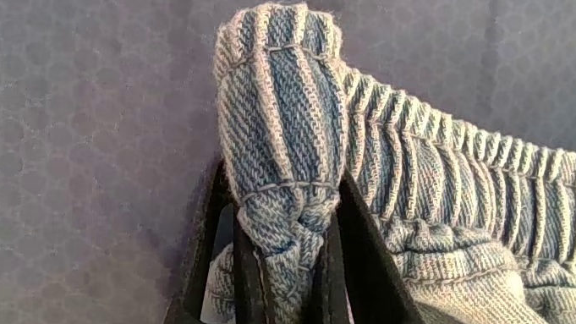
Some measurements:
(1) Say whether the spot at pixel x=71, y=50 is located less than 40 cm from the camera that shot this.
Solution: yes
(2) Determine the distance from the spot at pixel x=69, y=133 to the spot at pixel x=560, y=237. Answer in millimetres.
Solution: 161
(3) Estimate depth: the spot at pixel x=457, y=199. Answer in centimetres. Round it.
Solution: 17
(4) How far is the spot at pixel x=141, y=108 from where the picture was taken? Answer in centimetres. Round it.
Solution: 18
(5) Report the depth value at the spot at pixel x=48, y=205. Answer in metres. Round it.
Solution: 0.17
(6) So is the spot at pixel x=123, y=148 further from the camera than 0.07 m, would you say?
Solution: yes
